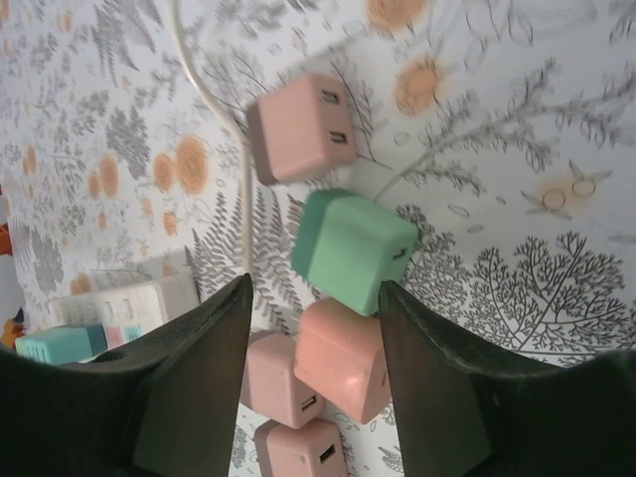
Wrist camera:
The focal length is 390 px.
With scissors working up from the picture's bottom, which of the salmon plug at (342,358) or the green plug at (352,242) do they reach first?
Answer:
the salmon plug
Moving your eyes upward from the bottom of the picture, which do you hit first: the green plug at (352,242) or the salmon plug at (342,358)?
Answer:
the salmon plug
